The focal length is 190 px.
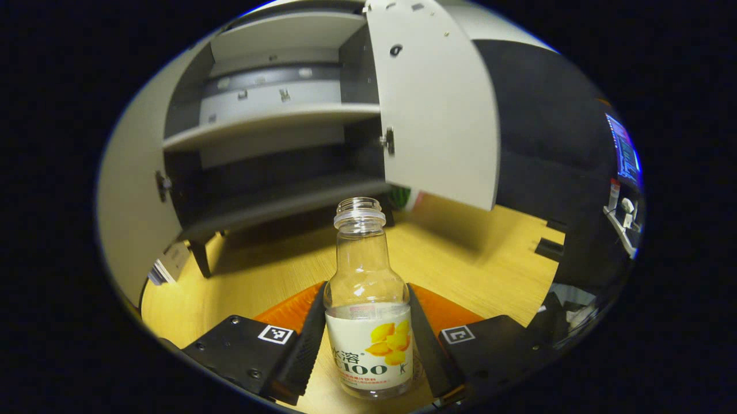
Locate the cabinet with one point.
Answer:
(270,123)

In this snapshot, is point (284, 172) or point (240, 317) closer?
point (240, 317)

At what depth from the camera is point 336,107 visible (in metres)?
0.328

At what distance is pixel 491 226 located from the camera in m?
0.422

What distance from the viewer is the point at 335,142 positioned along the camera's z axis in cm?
56.7

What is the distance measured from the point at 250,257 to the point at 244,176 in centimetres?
28.8

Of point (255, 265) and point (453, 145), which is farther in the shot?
point (255, 265)

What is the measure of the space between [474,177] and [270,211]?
0.382 metres

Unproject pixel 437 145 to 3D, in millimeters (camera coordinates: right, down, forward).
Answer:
(118, -125, 278)

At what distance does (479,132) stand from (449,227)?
30.1 cm

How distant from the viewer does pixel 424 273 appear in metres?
0.310

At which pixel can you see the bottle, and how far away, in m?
(368,322), 0.091 m

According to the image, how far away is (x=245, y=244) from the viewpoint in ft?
1.453

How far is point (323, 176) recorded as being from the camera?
58.0 centimetres

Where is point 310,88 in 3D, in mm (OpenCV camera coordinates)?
(-188, -455, 460)

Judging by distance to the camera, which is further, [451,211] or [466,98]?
[451,211]

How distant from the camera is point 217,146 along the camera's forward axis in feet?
1.288

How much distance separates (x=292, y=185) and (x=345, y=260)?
1.503ft

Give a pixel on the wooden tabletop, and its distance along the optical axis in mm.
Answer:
(259,276), 328 mm

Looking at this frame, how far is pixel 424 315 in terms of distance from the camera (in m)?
0.092
